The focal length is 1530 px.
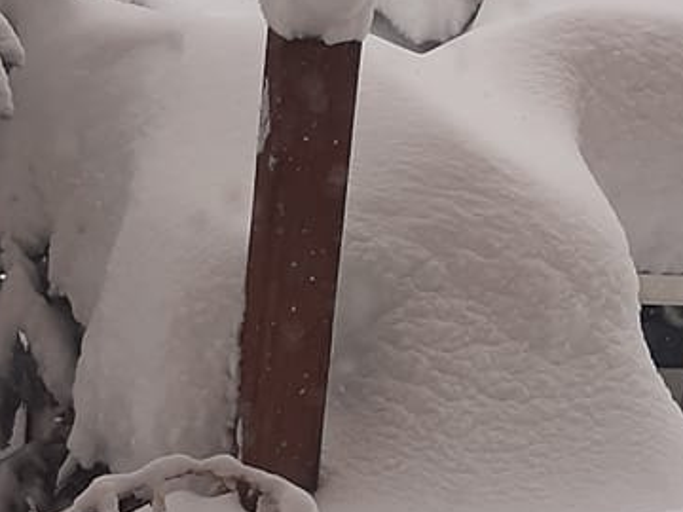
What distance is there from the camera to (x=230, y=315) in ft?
8.49

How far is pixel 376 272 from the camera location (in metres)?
2.67

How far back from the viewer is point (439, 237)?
2682mm

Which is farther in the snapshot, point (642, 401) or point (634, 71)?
point (634, 71)

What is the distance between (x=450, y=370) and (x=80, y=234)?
720 mm

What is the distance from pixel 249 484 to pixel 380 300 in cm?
46

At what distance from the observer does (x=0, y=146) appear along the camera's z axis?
2871 millimetres

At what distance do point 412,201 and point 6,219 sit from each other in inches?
29.5

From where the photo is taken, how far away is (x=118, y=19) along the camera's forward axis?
2.96 m

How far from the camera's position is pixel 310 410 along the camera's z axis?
2499mm

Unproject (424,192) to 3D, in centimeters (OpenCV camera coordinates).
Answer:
(15, -11, 271)

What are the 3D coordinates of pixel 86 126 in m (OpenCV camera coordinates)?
(-0.46, -0.24, 2.84)

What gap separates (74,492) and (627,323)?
1.06 meters

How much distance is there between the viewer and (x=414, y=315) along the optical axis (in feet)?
8.73

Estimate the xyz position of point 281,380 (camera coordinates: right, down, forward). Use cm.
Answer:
(-9, 20, 247)

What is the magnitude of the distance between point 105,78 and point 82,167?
0.17 m

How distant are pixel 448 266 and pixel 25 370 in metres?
0.86

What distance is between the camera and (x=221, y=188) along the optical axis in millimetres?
2705

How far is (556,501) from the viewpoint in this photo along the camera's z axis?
8.35ft
